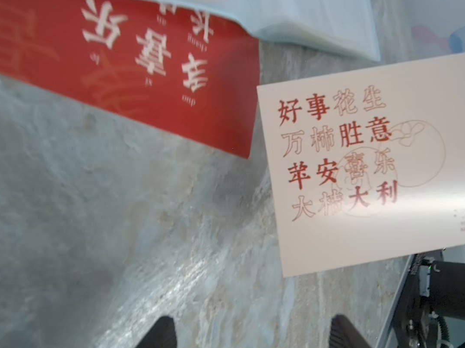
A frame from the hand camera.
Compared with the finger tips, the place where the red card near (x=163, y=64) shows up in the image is higher.
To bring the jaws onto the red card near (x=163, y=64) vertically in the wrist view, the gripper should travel 6.4 centimetres up.
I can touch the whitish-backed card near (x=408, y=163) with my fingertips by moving 8.1 centimetres to the right, 1.9 centimetres up and 7.2 centimetres forward.
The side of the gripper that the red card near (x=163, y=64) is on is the left.
